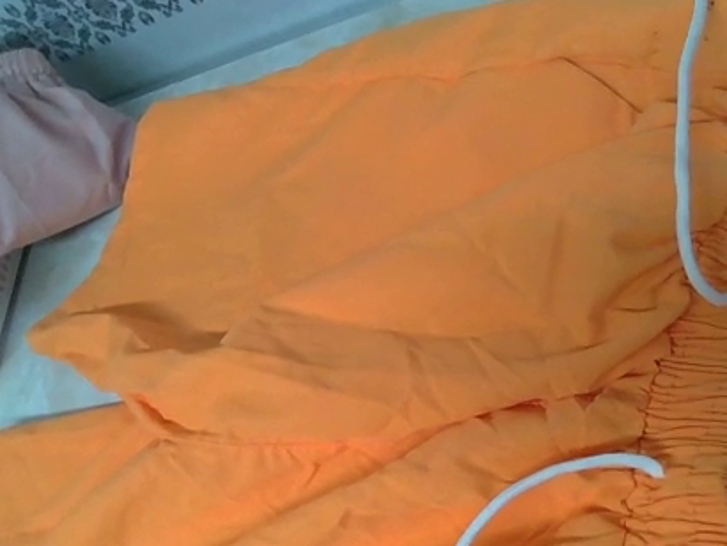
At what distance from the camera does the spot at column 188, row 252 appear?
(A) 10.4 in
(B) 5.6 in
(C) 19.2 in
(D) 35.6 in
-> (C)
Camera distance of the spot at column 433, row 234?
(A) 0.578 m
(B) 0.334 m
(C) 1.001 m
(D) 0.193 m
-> (B)
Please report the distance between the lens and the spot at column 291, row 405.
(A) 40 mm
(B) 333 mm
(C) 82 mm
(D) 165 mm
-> (B)
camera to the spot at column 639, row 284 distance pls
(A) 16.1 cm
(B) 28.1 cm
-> (B)
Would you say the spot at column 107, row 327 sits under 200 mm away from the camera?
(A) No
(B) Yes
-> (A)
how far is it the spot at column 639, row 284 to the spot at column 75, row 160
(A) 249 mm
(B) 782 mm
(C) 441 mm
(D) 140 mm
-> (C)
